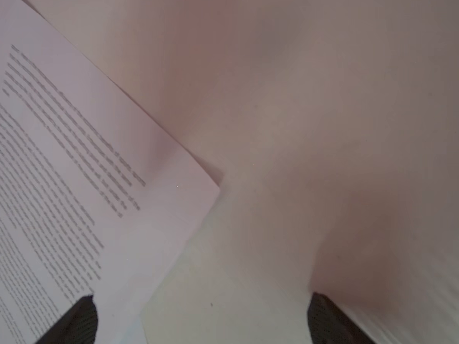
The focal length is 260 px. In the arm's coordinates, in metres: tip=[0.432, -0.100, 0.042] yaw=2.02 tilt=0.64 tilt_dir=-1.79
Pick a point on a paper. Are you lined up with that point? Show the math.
Paper: pixel (83, 200)
Where the gripper would land if lowered vertically: (228, 274)
Error right in the image ≈ -0.098 m
Error up in the image ≈ 0.022 m
Image right, in the arm's axes = (cos(yaw), sin(yaw)) = (cos(2.02), sin(2.02)) = (-0.434, 0.901)
Image up, in the arm's axes = (-sin(yaw), cos(yaw)) = (-0.901, -0.434)
Move = error right * image right + error up * image up = -0.098 * (-0.434, 0.901) + 0.022 * (-0.901, -0.434) = (0.023, -0.098) m
New position = tip + move = (0.432, -0.100) + (0.023, -0.098) = (0.455, -0.198) m
Distance to move = sqrt(0.023^2 + (-0.098)^2) = 0.101 m
Lined up (within 0.02 m)? 0.101 >= 0.02, so no
